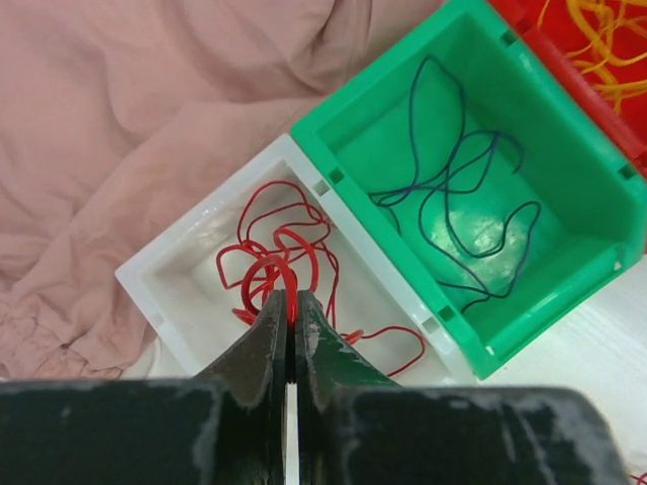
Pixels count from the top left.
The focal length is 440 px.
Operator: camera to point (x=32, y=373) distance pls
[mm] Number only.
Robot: 247
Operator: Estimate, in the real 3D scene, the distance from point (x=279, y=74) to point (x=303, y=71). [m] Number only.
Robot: 0.016
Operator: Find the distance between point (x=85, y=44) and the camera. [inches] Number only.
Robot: 11.3
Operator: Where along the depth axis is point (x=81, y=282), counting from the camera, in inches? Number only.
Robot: 10.1
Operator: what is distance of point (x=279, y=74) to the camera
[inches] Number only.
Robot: 11.0
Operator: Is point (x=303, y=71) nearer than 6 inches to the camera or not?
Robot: no
